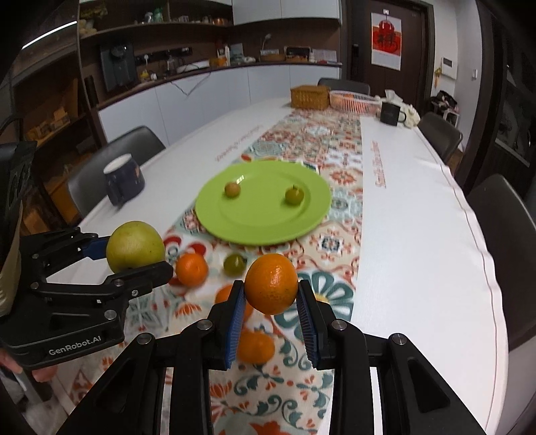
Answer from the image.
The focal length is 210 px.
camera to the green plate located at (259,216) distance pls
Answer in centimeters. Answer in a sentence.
The range from the camera to the green plate located at (259,216) is 31.0 centimeters.

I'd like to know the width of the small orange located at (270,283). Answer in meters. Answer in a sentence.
The width of the small orange located at (270,283) is 0.029 meters.

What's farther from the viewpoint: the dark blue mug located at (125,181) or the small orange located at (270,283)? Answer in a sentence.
Between the small orange located at (270,283) and the dark blue mug located at (125,181), the one that lies farther from the camera is the dark blue mug.

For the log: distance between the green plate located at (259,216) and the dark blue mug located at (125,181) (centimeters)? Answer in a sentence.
The distance from the green plate located at (259,216) to the dark blue mug located at (125,181) is 30.7 centimeters.

